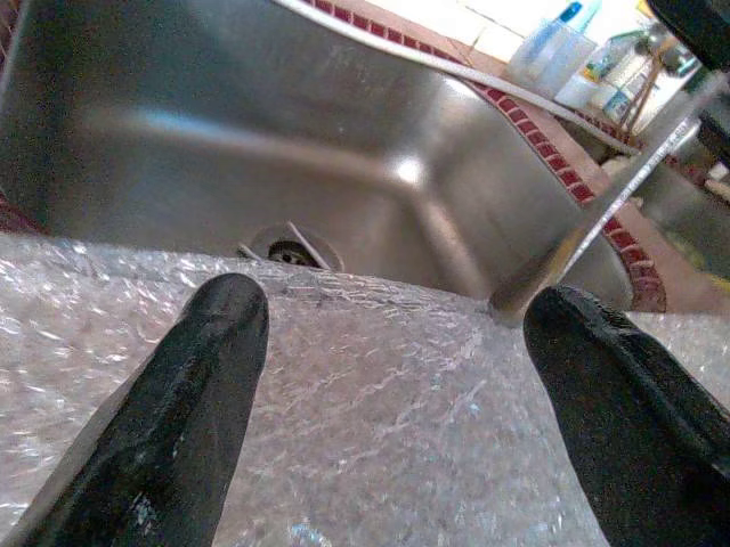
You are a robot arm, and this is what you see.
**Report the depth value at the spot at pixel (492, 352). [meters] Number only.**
0.155

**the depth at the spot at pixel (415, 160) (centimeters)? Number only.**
52.6

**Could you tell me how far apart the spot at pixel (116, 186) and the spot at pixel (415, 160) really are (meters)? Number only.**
0.308

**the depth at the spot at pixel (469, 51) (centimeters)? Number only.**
53.1

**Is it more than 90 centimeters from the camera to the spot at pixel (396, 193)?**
no

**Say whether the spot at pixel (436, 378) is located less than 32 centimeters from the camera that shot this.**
yes

